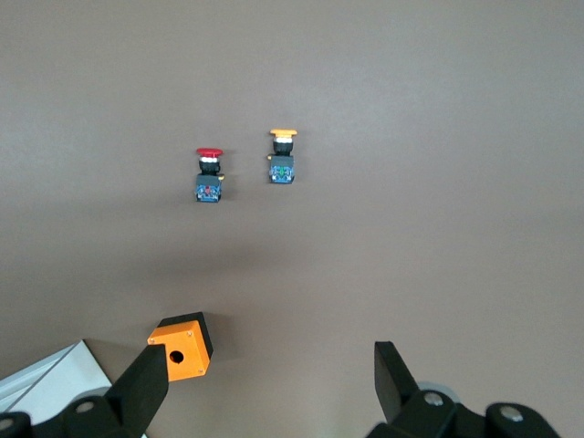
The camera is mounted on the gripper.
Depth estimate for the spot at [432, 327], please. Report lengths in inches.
About 23.6 inches.
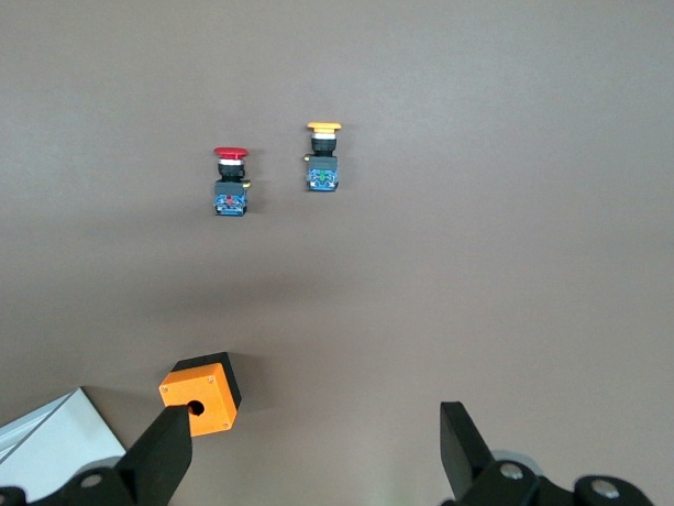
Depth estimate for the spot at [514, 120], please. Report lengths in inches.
About 19.8 inches.
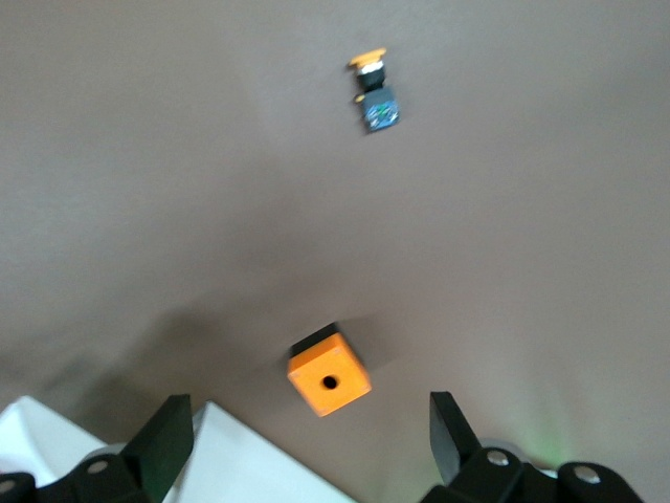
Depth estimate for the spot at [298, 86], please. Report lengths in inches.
About 17.5 inches.
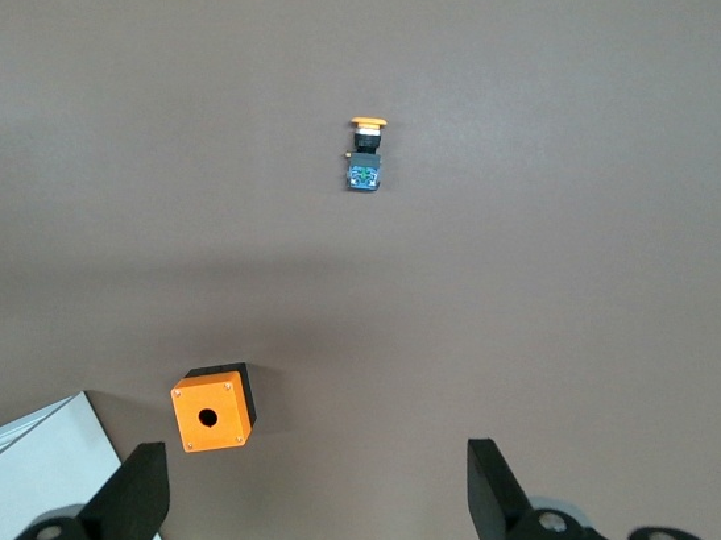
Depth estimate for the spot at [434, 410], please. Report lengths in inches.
About 24.8 inches.
